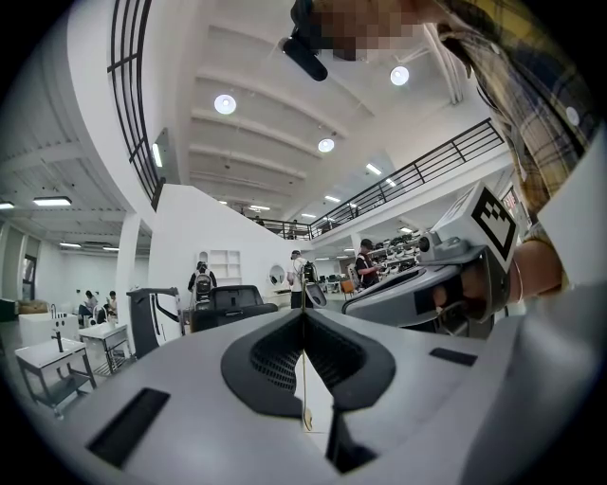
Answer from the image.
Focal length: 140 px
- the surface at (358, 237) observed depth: 15.2 feet
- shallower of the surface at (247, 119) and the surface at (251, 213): The surface at (247, 119)
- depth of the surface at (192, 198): 9.3 feet
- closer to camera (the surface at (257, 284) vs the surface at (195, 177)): The surface at (257, 284)
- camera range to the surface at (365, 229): 14.6 feet
